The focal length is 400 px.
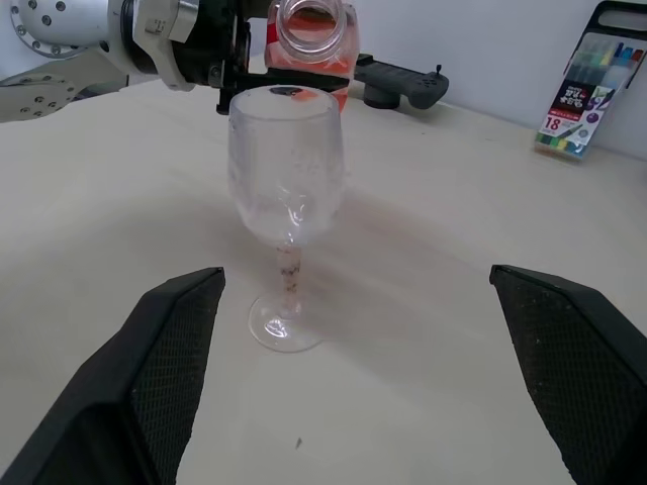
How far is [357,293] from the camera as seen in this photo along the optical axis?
335 mm

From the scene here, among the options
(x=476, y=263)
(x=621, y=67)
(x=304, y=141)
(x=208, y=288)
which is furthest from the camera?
(x=621, y=67)

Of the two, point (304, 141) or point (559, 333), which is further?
point (304, 141)

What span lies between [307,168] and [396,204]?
0.803ft

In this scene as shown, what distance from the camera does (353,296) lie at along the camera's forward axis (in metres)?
0.332

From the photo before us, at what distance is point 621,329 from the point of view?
0.066 m

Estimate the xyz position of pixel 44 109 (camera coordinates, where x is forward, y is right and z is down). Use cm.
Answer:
(28.3, -19.8, -9.6)

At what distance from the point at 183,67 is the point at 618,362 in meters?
0.267

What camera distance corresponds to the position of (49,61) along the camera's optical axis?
24.9 centimetres

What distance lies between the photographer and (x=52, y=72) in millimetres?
256

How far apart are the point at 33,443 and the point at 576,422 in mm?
86

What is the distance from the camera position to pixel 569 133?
0.539 m

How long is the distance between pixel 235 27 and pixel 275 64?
0.035 m

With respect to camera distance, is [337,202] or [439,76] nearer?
[337,202]

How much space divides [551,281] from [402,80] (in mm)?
614

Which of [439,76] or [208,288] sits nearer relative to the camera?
[208,288]

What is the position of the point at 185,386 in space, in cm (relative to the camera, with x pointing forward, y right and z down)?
(7.5, -2.5, 2.7)

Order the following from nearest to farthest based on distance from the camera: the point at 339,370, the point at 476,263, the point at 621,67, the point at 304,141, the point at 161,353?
1. the point at 161,353
2. the point at 304,141
3. the point at 339,370
4. the point at 476,263
5. the point at 621,67

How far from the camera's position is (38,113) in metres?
0.286

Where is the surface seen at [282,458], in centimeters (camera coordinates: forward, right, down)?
(22.7, -2.1, 12.5)

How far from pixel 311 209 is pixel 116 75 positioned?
0.177m

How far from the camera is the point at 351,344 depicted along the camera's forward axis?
29.4 cm

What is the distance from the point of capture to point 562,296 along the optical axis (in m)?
0.075
